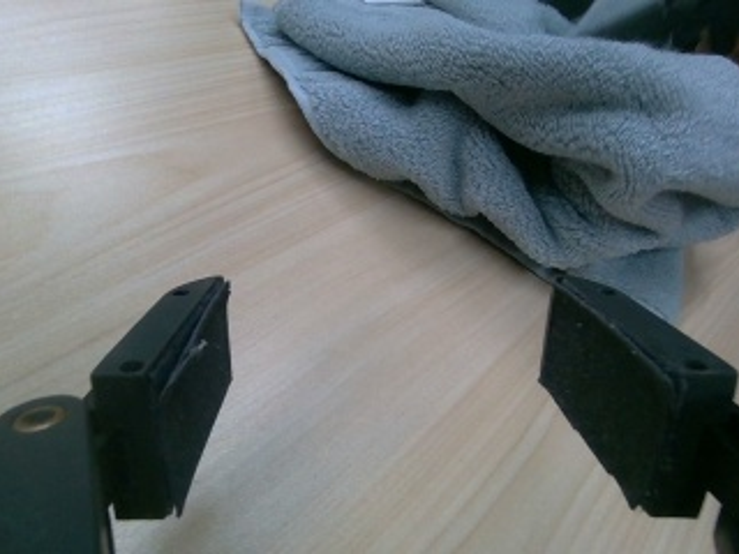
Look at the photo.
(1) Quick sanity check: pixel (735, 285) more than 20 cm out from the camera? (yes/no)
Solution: yes
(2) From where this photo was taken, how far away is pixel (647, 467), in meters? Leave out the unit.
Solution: 0.075
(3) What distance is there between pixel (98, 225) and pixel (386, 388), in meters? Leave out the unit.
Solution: 0.116
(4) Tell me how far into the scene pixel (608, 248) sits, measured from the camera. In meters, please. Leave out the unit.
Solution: 0.210
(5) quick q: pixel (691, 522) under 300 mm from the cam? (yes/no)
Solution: yes
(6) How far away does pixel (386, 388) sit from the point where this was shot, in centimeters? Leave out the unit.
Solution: 16.9
